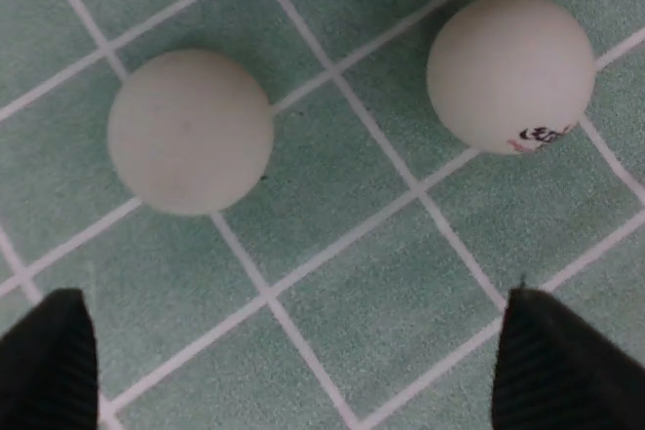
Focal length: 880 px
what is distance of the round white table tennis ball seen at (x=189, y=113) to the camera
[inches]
Approximately 7.8 inches.
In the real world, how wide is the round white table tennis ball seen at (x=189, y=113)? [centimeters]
It measures about 3.9 centimeters.
